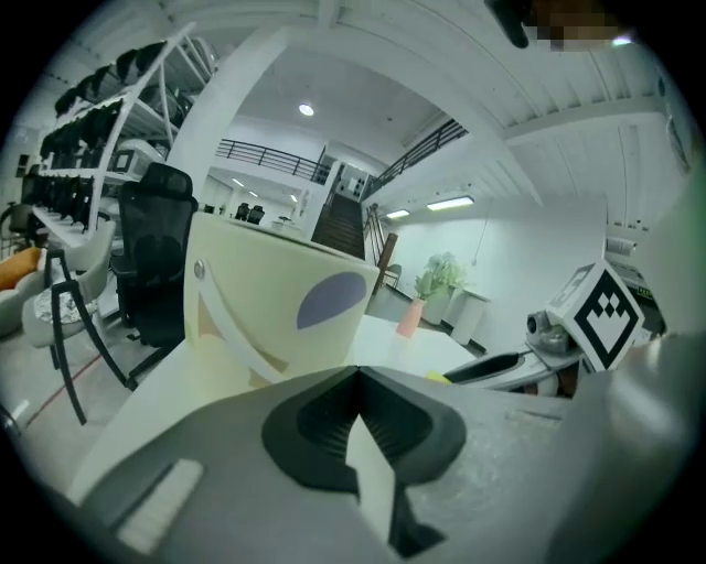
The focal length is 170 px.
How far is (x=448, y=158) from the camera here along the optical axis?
6.336 feet

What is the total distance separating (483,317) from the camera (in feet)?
6.889

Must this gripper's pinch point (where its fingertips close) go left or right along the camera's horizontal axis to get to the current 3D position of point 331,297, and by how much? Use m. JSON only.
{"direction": "left", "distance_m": 0.022}

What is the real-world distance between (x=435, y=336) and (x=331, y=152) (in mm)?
6652

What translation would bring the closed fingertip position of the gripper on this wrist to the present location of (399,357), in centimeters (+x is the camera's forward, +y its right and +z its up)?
(25.7, 9.8, -12.0)

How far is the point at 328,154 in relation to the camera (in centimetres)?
500.8

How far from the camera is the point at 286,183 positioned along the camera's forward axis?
474.9 centimetres

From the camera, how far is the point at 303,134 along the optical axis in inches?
178.20

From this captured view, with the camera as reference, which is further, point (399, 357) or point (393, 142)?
point (393, 142)

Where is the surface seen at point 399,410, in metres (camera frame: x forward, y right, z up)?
(0.063, 0.020, -0.057)

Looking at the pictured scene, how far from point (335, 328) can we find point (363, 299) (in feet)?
0.100

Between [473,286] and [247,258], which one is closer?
[247,258]

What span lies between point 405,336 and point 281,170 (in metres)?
6.410

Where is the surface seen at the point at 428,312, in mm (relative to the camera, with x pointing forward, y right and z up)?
(2777, 1300, -498)

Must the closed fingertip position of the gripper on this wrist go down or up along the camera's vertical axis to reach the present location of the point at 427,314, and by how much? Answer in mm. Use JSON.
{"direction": "down", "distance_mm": 483}

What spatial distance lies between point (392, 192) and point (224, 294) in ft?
13.621

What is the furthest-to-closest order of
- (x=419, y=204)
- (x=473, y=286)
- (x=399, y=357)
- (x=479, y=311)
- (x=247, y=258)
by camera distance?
1. (x=419, y=204)
2. (x=473, y=286)
3. (x=479, y=311)
4. (x=399, y=357)
5. (x=247, y=258)

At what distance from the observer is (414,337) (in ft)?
1.701

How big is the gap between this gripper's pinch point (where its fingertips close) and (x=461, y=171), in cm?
304.8

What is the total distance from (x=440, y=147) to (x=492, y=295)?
263.3 cm

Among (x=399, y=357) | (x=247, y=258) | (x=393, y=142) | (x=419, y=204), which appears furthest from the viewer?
(x=393, y=142)

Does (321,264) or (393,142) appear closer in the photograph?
(321,264)

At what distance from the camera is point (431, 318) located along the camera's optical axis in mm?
2719

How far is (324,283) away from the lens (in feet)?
0.295

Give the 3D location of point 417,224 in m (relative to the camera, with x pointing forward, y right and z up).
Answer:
(4.145, 1.670, 1.607)

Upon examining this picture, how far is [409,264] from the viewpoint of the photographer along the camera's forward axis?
4.073 meters

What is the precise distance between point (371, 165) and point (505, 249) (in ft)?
16.806
